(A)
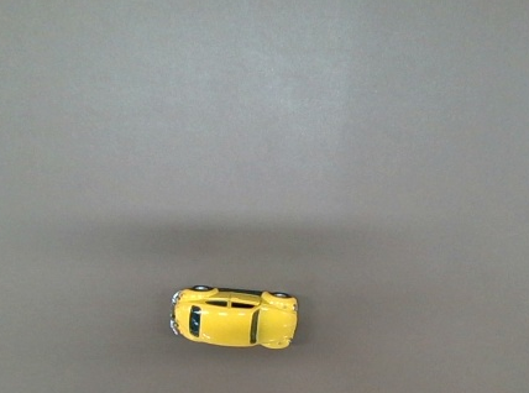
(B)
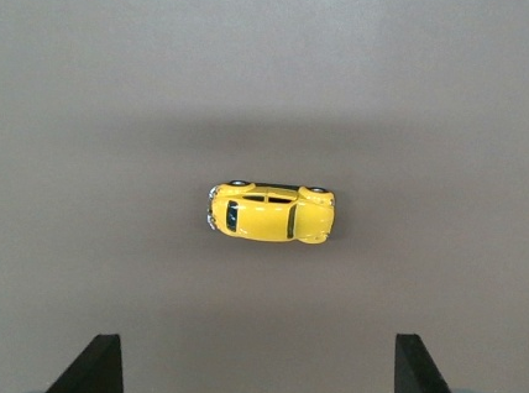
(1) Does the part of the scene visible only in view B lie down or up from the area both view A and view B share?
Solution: down
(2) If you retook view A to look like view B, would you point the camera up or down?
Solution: down
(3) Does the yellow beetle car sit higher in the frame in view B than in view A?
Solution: yes
